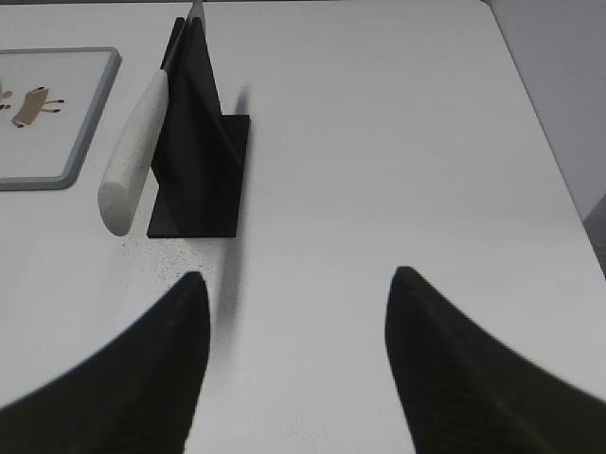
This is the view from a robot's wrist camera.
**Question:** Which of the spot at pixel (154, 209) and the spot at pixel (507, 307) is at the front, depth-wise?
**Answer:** spot at pixel (507, 307)

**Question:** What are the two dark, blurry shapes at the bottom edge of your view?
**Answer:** They look like the fingers of my gripper.

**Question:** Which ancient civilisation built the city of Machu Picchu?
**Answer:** Machu Picchu was built by the Inca.

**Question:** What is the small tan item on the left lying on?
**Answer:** A light panel with a grey rim

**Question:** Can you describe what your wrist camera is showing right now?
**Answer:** I'm looking down at a mostly empty white surface, with two dark, blurry gripper fingers at the bottom of the view. Towards the upper left there is a black stand-like object with a flat base and a long white rounded piece beside it. At the left edge is part of a grey-rimmed panel with a small tan item on it.

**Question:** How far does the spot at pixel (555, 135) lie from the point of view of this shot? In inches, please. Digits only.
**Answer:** 18

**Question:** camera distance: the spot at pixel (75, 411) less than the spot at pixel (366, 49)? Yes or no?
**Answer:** Yes

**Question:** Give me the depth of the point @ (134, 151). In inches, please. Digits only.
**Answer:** 11

